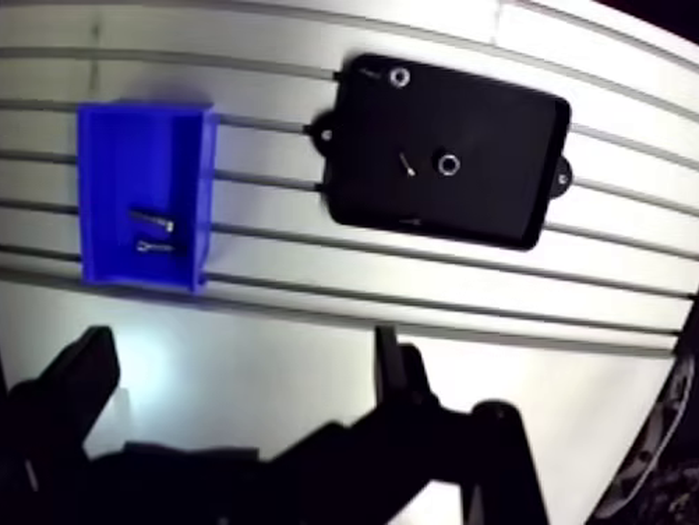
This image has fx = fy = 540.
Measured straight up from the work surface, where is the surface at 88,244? 6.7 cm
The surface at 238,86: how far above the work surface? 0.0 cm
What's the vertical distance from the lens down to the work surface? 46.2 cm
